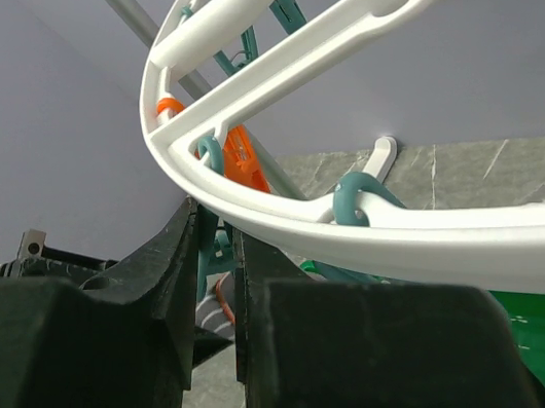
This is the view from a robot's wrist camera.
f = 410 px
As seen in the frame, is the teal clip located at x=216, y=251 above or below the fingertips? Below.
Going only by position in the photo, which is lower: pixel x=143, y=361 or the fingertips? Pixel x=143, y=361.
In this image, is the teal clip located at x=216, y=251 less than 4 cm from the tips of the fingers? Yes.
